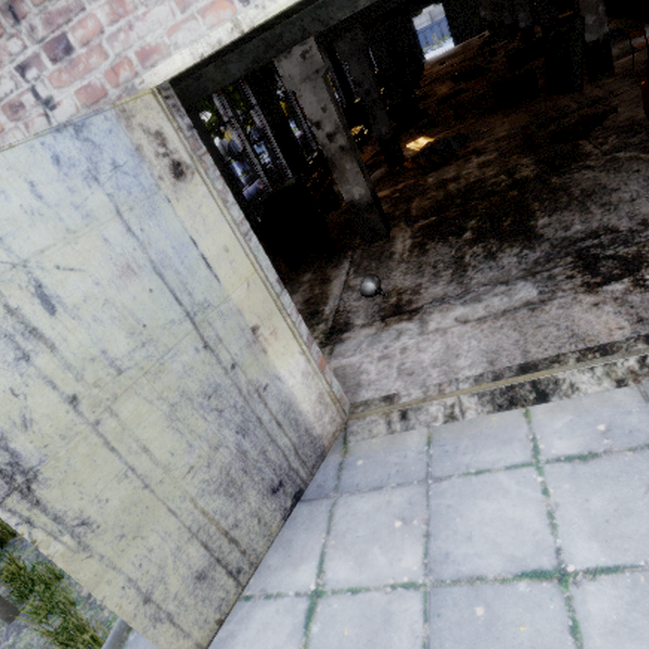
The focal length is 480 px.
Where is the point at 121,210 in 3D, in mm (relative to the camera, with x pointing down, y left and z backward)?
(-853, 1524, -3665)

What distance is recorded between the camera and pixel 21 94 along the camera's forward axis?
4264 mm

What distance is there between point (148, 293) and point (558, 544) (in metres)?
3.65

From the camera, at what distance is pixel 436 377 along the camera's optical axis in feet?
18.2

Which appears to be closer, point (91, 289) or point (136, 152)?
point (91, 289)

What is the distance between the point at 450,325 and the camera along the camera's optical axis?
6319mm

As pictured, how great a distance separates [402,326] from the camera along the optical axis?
684 centimetres

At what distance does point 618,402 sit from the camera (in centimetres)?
423

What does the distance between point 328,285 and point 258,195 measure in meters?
9.14

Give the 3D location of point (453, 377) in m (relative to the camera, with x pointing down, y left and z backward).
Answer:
(0.61, -1.49, -5.40)

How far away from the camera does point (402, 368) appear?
5.99 metres

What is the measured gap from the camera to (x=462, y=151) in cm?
1322

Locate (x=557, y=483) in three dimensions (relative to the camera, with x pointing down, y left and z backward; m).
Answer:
(1.32, -1.93, -3.85)

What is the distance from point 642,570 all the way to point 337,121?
8.30 meters

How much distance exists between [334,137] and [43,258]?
23.2 feet

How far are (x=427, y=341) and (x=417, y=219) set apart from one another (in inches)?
188

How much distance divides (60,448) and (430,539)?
2.93m

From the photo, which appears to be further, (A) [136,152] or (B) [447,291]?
(B) [447,291]

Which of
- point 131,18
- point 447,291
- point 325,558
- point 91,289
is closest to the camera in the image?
point 91,289

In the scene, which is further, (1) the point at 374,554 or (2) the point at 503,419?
(2) the point at 503,419

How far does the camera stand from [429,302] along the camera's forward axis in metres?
7.06

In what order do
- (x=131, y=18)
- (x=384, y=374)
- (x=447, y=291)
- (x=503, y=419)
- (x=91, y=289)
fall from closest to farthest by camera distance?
(x=91, y=289) < (x=131, y=18) < (x=503, y=419) < (x=384, y=374) < (x=447, y=291)

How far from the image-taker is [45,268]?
3232 mm
